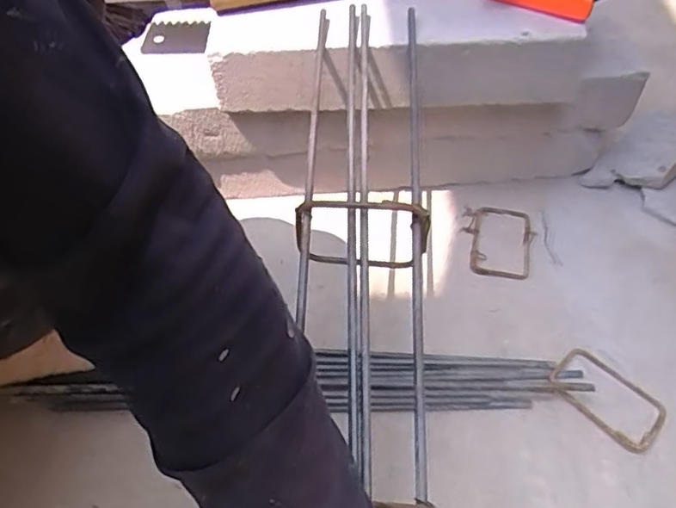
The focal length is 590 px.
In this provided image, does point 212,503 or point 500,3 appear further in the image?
point 500,3

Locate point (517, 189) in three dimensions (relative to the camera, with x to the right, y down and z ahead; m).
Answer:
(0.223, -0.080, 0.734)

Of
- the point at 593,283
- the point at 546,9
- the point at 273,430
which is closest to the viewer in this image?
the point at 273,430

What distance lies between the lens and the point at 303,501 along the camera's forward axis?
0.254 metres

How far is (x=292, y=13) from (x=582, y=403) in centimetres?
48.9

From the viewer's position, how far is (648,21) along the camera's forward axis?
906 mm

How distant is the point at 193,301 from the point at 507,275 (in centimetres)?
47.5

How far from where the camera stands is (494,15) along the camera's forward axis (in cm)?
58.4

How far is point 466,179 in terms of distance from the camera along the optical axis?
74.3 centimetres

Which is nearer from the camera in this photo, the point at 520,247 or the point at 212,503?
the point at 212,503

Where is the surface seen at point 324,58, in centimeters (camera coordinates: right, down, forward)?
(-1.3, -18.9, 57.1)

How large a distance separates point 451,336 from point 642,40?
607 millimetres

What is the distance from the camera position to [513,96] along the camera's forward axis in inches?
24.05

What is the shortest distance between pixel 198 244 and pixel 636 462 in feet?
1.527

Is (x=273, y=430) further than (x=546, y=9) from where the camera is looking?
No

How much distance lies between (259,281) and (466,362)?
360mm

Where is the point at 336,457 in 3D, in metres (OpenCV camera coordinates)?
(-0.001, 0.094, 0.275)

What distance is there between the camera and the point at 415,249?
1.473 feet

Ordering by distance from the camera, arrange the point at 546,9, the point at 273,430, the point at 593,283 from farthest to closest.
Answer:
the point at 593,283
the point at 546,9
the point at 273,430

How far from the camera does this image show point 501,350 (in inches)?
23.32

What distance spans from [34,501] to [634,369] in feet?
1.866

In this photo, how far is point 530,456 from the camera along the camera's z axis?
52.9 centimetres

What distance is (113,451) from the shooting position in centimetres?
54.3
